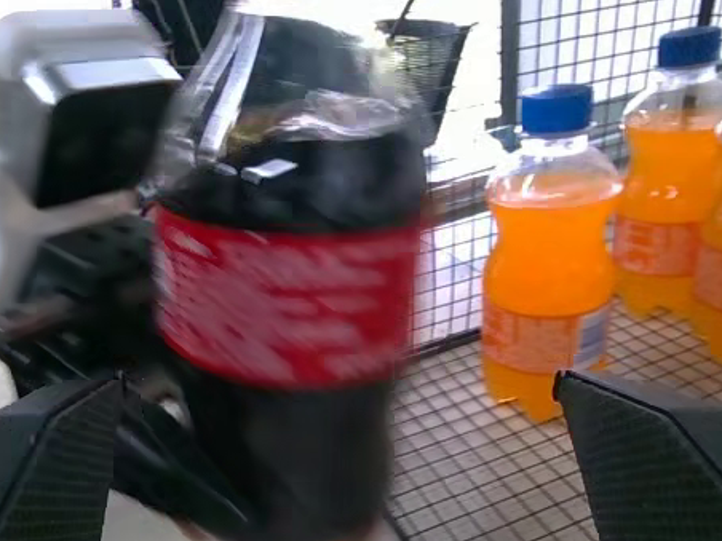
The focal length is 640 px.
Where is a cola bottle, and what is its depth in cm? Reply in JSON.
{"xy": [289, 179], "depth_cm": 11.2}
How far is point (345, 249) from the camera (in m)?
0.115
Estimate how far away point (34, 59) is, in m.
0.151
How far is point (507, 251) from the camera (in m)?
0.300
